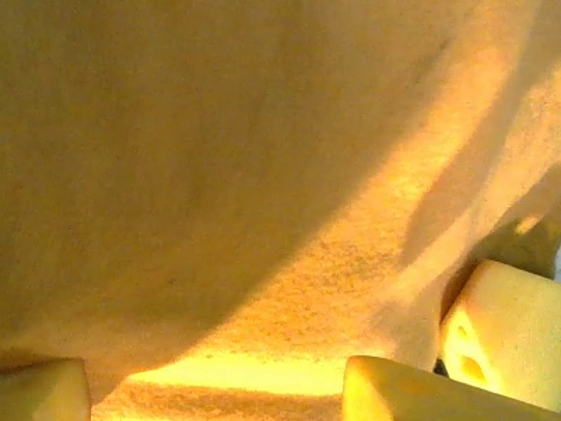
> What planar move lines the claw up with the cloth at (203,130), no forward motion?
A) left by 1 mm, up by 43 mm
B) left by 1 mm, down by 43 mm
A)
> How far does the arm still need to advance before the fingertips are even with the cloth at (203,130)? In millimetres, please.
10 mm
